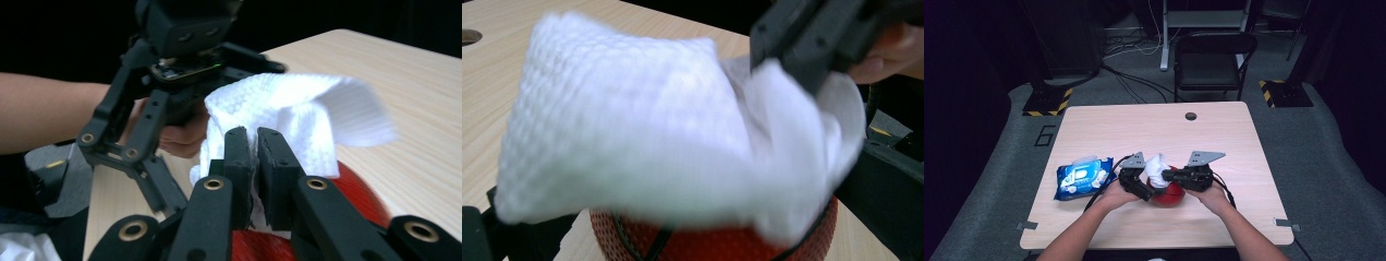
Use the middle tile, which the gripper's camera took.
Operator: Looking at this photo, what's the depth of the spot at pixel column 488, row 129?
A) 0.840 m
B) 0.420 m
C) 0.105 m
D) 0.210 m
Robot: D
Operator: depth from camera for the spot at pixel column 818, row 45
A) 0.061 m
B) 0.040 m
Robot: A
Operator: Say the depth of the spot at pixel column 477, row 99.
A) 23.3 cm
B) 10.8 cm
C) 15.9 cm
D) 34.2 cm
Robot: A
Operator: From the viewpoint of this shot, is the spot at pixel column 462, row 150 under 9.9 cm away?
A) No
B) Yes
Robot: A
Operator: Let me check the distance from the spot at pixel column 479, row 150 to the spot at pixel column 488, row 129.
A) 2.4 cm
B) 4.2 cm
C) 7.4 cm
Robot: A
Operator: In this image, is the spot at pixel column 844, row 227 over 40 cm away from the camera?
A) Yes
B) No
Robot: B
